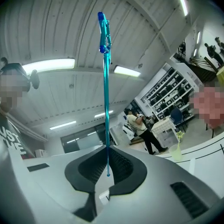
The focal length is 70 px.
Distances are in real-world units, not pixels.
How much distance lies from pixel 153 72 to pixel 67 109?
4.462 m

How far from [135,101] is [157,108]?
17.190ft

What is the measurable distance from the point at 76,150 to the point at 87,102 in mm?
3293

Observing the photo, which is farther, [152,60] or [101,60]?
[152,60]

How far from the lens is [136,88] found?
3.651 meters

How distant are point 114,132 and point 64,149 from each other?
3.624 metres

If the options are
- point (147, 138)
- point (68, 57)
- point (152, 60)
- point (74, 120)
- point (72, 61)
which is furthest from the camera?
point (74, 120)

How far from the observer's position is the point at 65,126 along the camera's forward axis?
3.456 m

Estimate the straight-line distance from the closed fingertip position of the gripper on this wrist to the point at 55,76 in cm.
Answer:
173.6

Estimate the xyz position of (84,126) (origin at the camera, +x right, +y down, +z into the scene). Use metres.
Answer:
(-1.984, 1.068, 4.546)

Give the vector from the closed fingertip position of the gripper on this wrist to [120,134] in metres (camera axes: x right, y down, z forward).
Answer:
(0.664, 1.666, 4.787)

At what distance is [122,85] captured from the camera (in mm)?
2831

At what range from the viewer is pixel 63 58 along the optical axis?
0.767m

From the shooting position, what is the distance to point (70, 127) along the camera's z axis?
3.943 metres

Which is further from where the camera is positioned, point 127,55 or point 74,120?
point 74,120

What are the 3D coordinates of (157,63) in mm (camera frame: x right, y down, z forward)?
(2219, -2353, 2456)

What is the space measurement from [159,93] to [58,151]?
658.4 cm

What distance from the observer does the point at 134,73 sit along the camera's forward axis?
200.1 cm

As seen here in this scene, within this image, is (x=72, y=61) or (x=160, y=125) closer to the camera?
(x=72, y=61)

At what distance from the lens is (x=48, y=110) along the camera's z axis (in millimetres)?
1835

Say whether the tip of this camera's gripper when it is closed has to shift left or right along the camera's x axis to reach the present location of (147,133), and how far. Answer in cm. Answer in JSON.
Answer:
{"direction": "right", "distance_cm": 102.5}

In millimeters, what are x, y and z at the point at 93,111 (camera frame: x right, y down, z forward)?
(-906, -55, 3237)

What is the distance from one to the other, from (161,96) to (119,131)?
12.120 feet

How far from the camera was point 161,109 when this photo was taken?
102.35 inches

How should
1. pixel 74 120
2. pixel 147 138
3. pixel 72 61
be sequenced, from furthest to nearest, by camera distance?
pixel 74 120
pixel 147 138
pixel 72 61

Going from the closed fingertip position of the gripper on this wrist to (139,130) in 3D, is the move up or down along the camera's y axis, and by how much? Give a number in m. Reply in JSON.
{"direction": "down", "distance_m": 0.467}

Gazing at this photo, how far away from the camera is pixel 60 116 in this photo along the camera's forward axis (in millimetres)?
2424
